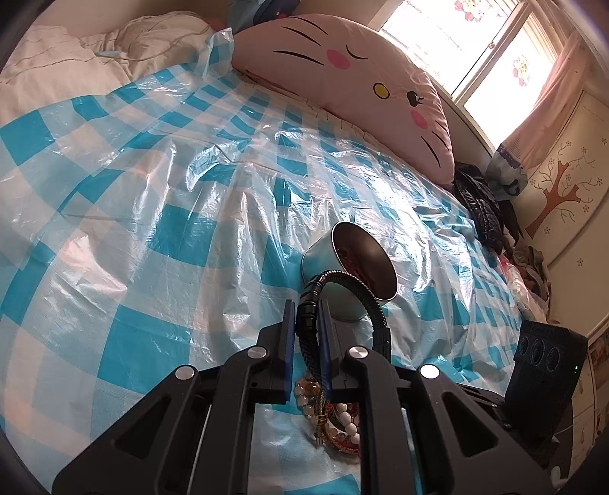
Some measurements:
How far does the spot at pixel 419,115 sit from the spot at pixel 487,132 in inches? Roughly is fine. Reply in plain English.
The straight-line distance between the spot at pixel 487,132 and the spot at pixel 419,115 is 33 in.
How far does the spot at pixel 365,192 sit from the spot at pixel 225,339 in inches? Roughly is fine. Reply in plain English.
The straight-line distance between the spot at pixel 225,339 and the spot at pixel 365,192 is 17 in.
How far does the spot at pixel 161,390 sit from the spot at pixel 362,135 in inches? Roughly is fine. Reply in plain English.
The straight-line distance between the spot at pixel 362,135 and the spot at pixel 161,390 is 35 in.
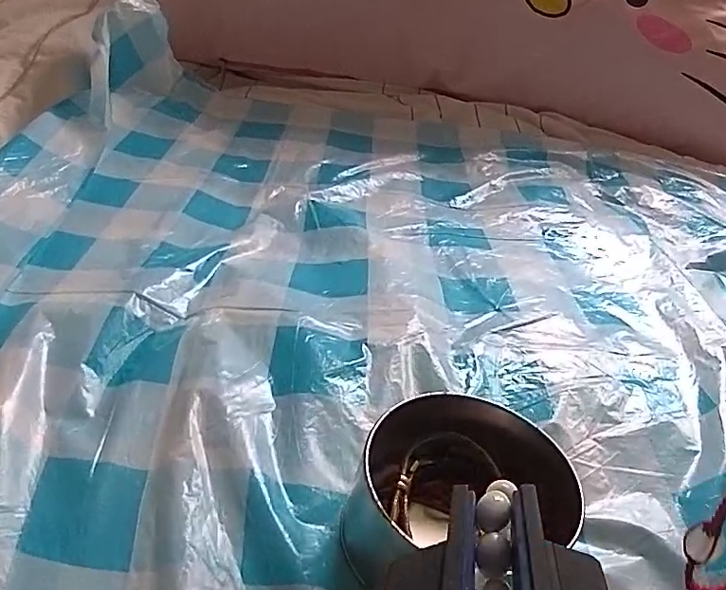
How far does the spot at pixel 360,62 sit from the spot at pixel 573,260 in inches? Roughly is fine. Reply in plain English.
The straight-line distance between the spot at pixel 573,260 and the spot at pixel 360,62 is 19 in.
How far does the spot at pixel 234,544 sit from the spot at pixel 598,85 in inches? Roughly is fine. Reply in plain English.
The straight-line distance between the spot at pixel 598,85 and the spot at pixel 234,544 is 32 in.
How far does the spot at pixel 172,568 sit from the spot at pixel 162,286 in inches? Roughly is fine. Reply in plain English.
The straight-line distance between the spot at pixel 162,286 and the spot at pixel 172,568 is 8 in.
